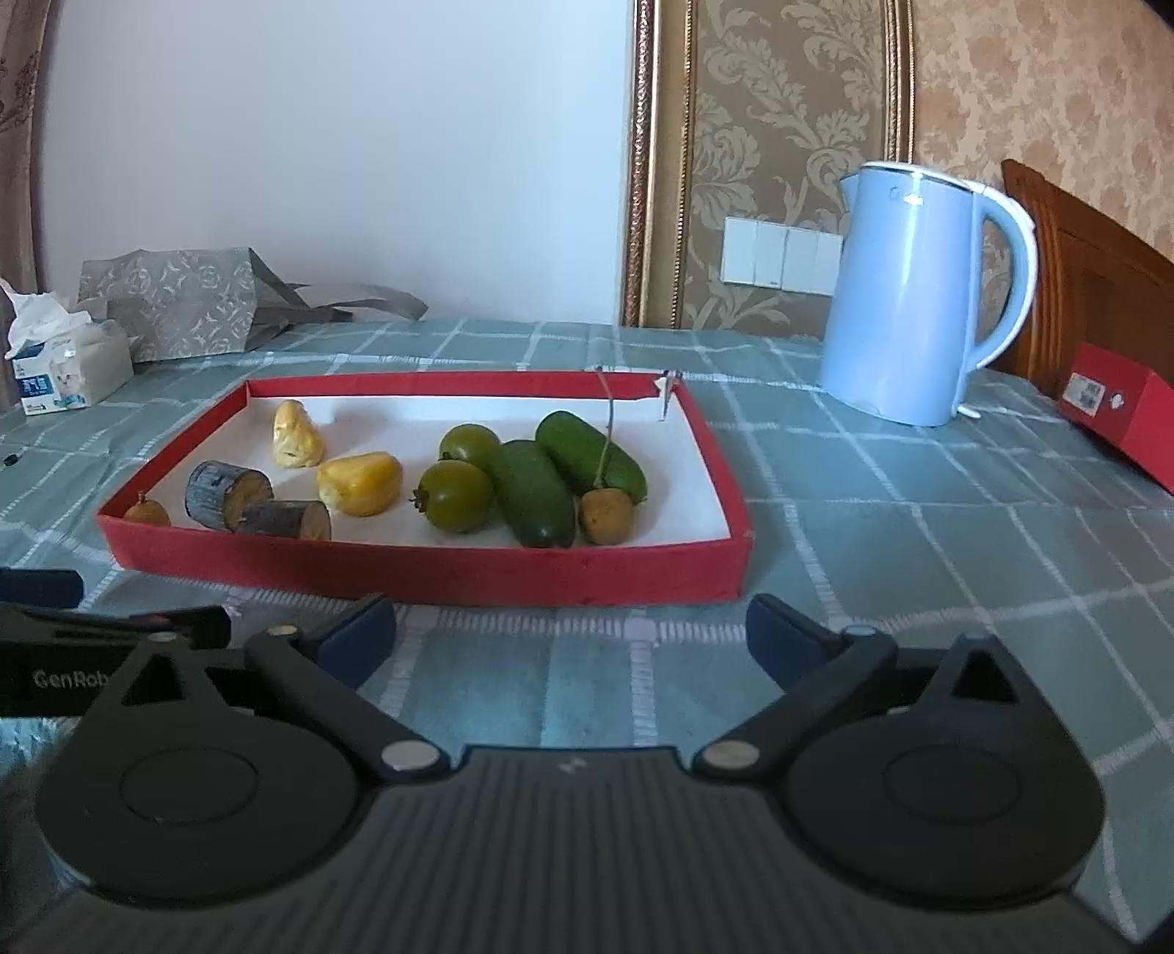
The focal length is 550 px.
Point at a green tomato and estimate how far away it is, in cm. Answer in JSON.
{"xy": [454, 494], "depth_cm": 24.8}
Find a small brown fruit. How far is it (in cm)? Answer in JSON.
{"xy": [605, 511], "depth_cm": 24.8}
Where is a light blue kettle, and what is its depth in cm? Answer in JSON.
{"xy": [902, 352], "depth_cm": 41.4}
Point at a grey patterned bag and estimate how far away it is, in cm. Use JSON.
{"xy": [189, 303], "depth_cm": 49.1}
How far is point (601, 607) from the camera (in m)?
0.224
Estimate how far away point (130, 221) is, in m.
0.710
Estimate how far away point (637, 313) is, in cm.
70.3
